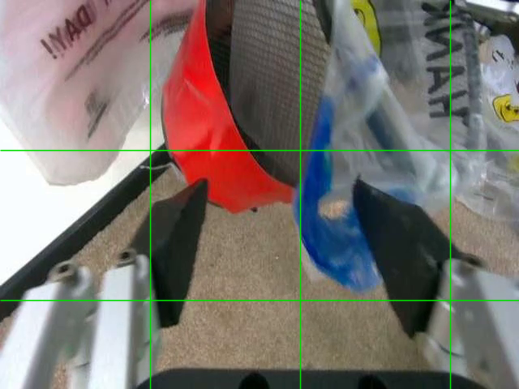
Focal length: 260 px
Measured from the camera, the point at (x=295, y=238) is 52.4 cm away.
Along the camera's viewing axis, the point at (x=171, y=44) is 34.8 cm out.
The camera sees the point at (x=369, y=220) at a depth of 12.2 cm.
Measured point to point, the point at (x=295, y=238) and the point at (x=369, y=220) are 40.7 cm apart.
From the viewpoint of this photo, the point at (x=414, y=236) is 9.3 cm away.
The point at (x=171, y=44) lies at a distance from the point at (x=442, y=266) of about 35.8 cm.
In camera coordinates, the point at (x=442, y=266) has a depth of 8.4 cm.
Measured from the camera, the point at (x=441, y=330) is 8.4 cm away.
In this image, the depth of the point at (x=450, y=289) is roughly 8.0 cm.
